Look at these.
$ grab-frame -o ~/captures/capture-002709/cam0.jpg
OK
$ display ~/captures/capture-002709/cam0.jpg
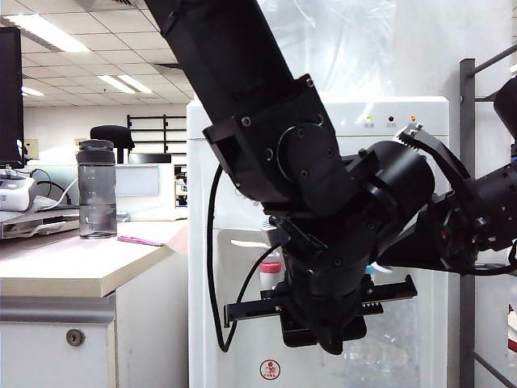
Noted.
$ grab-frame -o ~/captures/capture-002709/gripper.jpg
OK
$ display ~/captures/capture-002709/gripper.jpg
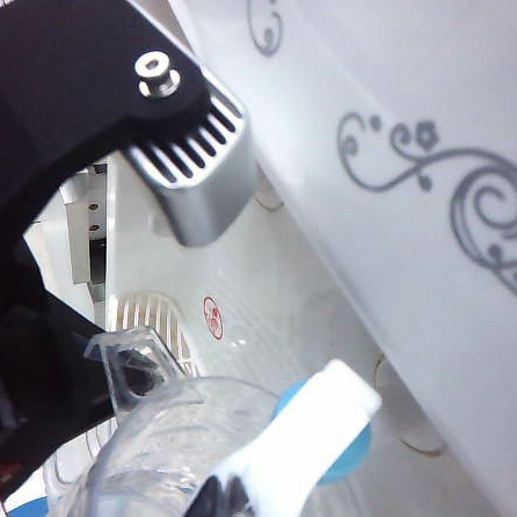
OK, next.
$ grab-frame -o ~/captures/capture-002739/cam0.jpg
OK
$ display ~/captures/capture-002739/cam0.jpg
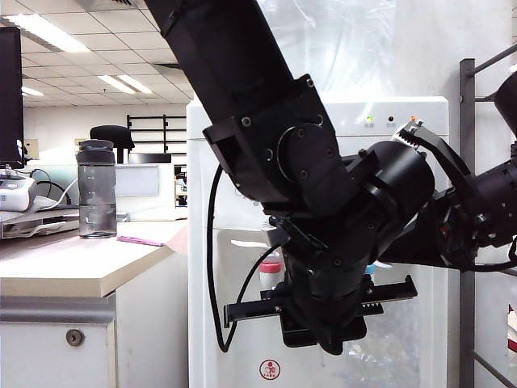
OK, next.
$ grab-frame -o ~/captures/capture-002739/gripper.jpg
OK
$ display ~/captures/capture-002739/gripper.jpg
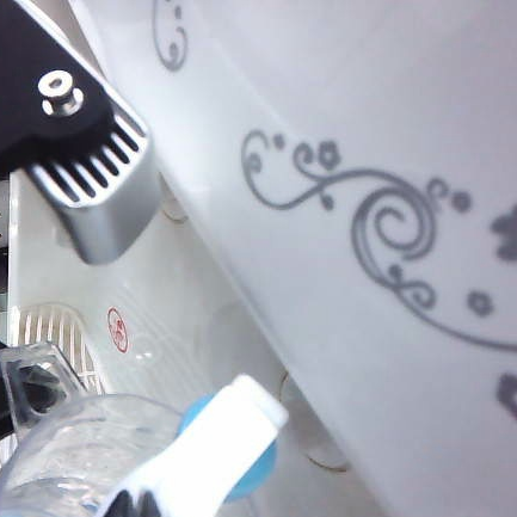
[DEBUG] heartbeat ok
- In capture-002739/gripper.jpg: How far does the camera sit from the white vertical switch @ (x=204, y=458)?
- 10.3 cm
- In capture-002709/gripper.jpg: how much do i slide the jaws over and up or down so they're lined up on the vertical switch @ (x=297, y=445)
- right by 1.4 cm, up by 0.1 cm
